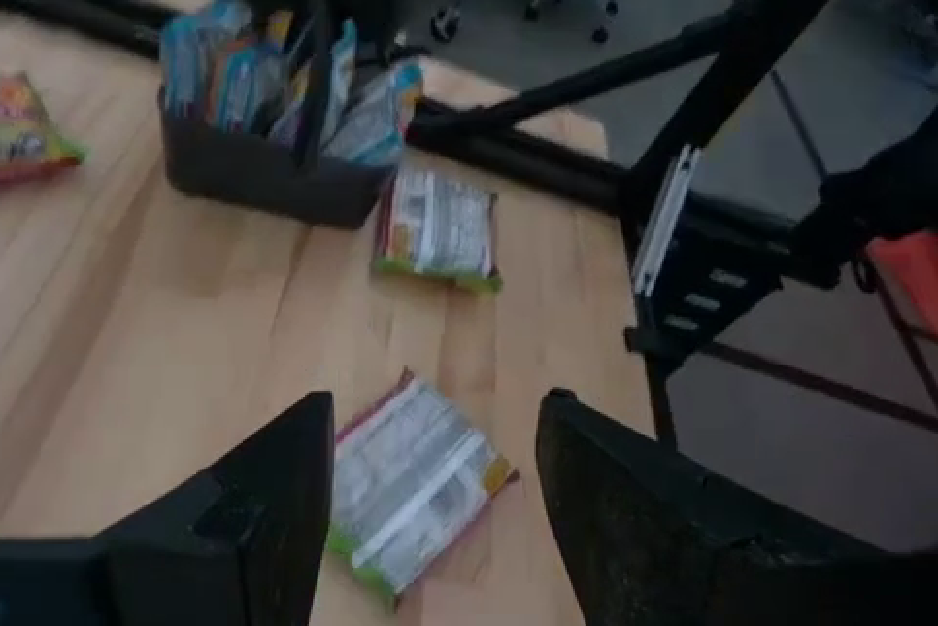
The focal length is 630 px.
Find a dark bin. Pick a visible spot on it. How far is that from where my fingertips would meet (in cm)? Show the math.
Where the fingertips would meet: at (445, 426), depth ≈ 11.0 cm
Dark bin: at (234, 168), depth ≈ 51.7 cm
Forward = object depth - fingertip depth = 51.7 - 11.0 = 40.7 cm
Right of the fingertips ≈ -13.6 cm
Down from the fingertips ≈ -14.1 cm
Straight-line distance = √(forward² + right² + down²) = √(40.7² + (-13.6)² + (-14.1)²) = 45.2 cm
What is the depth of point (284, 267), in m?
0.524
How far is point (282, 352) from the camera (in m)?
0.475
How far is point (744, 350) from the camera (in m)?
1.997
